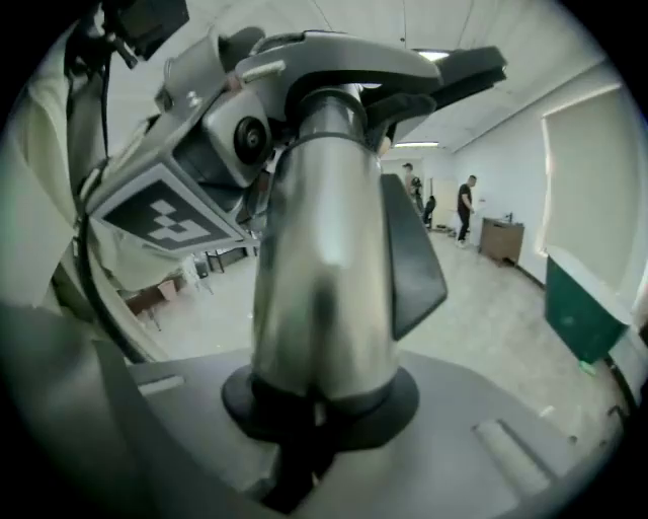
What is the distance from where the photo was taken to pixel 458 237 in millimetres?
3374

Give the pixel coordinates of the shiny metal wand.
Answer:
(324, 273)
